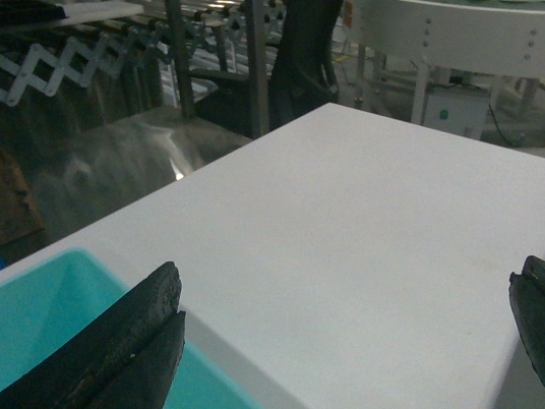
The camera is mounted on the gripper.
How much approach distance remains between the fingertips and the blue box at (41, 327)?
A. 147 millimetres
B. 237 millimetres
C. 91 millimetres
A

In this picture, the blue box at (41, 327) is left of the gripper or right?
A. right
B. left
B

